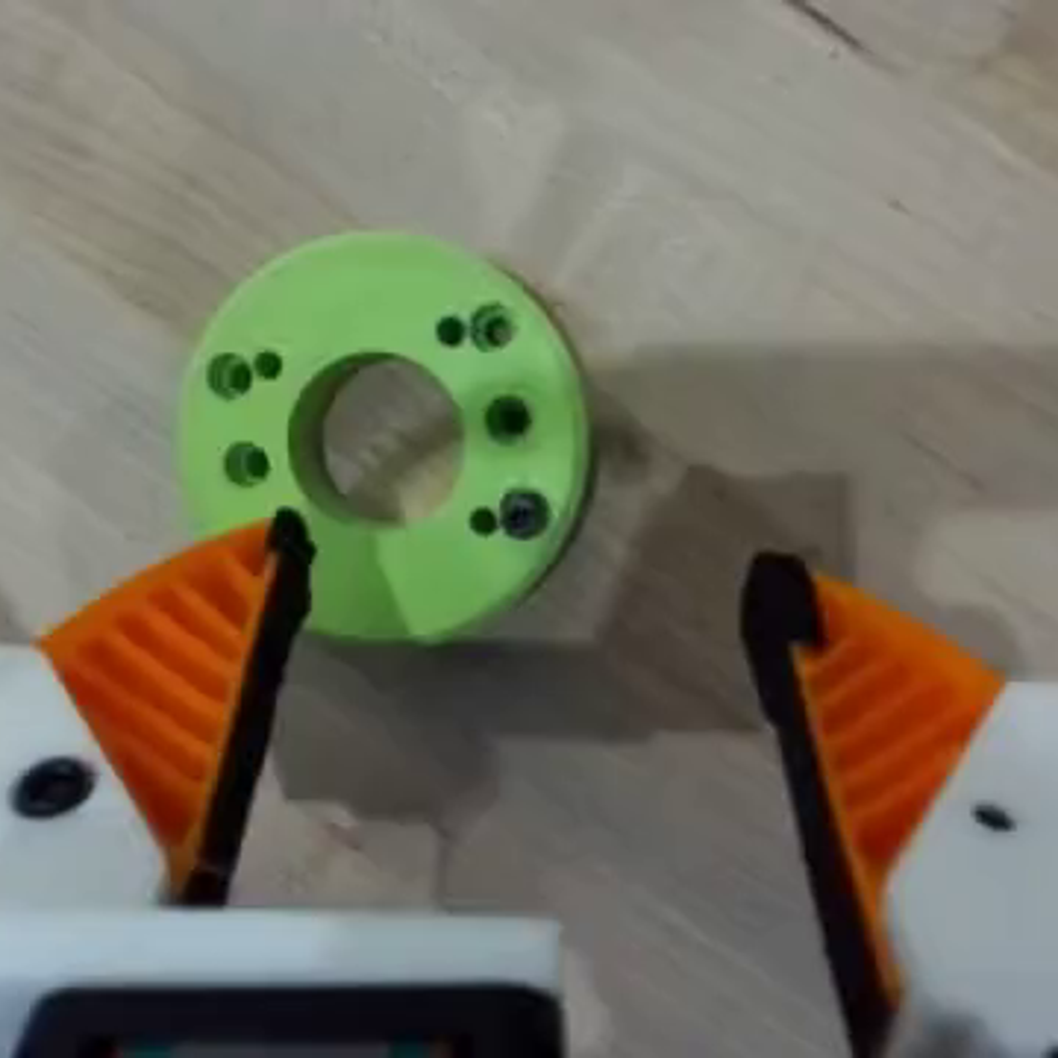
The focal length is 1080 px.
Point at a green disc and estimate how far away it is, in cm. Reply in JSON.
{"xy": [371, 295], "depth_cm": 22.3}
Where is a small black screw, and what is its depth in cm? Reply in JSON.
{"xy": [521, 504], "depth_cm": 22.3}
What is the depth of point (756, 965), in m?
0.245
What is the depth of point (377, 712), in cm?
25.0
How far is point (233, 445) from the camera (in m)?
0.229
